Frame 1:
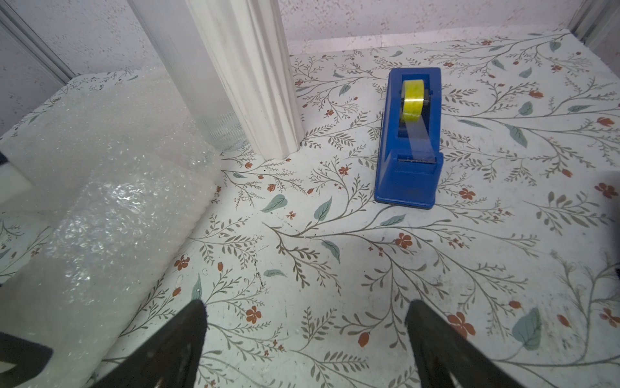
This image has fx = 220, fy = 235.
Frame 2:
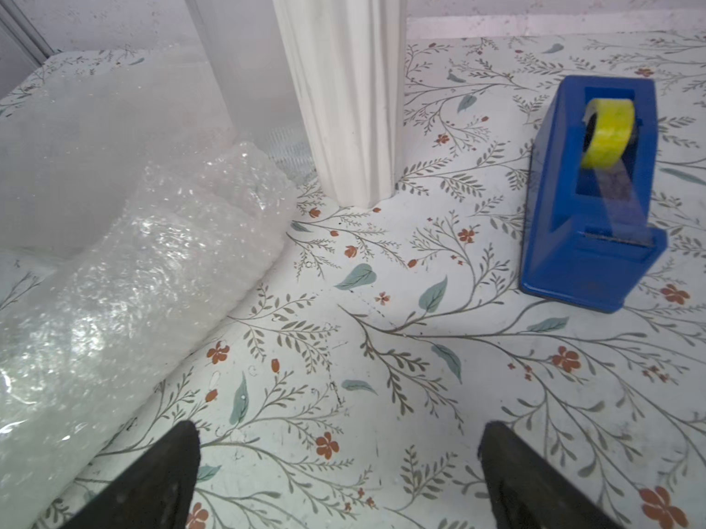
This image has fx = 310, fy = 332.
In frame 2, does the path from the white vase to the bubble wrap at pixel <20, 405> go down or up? down
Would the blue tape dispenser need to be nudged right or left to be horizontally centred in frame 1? left
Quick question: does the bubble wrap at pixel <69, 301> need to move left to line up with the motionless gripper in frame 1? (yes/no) no
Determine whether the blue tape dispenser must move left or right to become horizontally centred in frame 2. left
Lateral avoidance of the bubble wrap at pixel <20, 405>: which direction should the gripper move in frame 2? right
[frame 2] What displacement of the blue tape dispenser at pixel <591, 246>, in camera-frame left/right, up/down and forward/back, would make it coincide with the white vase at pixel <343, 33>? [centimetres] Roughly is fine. left by 14 cm, up by 11 cm, back by 0 cm
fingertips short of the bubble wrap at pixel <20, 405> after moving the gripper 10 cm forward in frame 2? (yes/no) no
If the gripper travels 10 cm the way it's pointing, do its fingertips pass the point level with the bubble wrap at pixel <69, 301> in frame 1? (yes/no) yes
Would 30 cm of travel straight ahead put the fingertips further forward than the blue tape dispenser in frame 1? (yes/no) yes
